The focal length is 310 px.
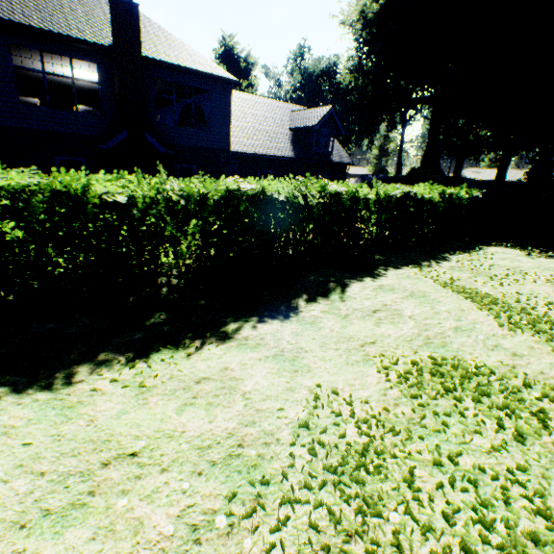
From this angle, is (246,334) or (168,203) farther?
(168,203)

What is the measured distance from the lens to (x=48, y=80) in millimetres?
17321

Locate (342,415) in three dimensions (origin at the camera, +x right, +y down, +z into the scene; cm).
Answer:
(80, 166, 375)

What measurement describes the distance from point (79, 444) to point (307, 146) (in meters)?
21.2

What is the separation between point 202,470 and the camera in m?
3.04

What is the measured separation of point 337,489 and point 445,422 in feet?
5.50

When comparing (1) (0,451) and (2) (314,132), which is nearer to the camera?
(1) (0,451)

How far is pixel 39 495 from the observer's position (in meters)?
2.73

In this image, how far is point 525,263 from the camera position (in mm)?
10863

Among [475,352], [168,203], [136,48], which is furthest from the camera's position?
[136,48]

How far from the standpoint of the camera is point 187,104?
20.2 meters

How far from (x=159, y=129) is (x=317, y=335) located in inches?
536

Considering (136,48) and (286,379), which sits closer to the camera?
(286,379)

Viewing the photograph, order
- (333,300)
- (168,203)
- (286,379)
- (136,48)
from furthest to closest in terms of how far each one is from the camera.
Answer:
(136,48) → (333,300) → (168,203) → (286,379)

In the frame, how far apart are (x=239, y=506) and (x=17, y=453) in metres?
2.23

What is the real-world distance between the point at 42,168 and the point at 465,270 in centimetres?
1633

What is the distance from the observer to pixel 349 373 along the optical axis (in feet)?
15.2

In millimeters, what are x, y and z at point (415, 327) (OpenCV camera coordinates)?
(2710, 975, 6022)

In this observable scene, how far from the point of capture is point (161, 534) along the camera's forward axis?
8.32ft

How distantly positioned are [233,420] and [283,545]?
4.50 feet

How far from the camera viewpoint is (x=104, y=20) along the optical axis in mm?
13294

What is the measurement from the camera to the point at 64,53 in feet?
38.6

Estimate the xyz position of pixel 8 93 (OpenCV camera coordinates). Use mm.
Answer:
(-9841, -6740, 11209)
